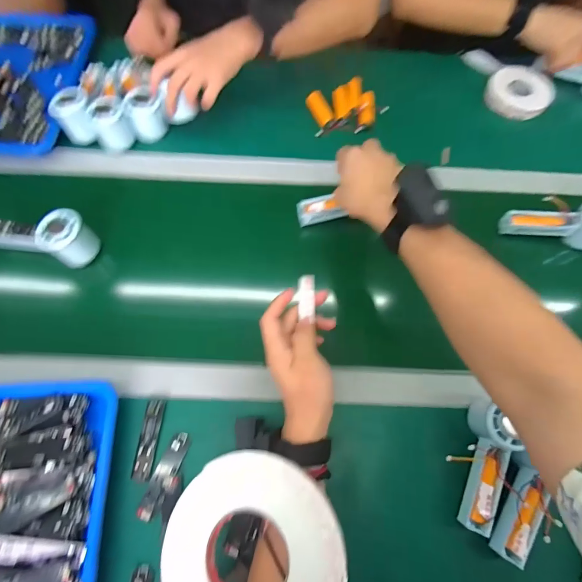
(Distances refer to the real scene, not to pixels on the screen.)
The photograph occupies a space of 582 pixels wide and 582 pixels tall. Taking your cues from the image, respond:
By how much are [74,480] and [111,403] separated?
0.084 metres

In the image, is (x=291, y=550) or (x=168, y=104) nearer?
(x=291, y=550)

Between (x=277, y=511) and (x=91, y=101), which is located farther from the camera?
(x=91, y=101)

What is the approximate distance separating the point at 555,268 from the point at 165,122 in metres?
1.285

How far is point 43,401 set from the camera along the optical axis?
40.4cm

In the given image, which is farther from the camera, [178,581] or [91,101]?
[91,101]

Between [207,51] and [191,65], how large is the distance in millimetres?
33

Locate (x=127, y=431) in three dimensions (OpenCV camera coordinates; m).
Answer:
(-0.202, 0.174, 0.424)

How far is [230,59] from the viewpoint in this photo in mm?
544

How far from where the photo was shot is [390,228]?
38.0cm

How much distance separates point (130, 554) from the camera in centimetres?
37.7

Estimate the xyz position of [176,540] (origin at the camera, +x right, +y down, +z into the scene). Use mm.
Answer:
(-109, 238, 324)

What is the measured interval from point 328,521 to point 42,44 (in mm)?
908

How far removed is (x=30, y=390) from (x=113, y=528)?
0.775 ft

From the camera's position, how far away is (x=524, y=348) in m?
0.280

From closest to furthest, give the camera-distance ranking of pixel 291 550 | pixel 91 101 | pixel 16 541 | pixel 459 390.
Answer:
pixel 291 550, pixel 16 541, pixel 459 390, pixel 91 101

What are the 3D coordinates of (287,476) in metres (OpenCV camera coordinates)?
(-0.003, 0.171, 0.317)

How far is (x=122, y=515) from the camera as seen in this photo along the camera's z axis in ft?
1.272

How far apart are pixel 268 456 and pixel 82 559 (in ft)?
0.764

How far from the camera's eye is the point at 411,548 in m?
0.424

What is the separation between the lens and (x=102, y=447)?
15.21 inches

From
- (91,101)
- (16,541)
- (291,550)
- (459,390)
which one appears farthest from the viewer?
(91,101)

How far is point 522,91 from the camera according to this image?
0.653 metres
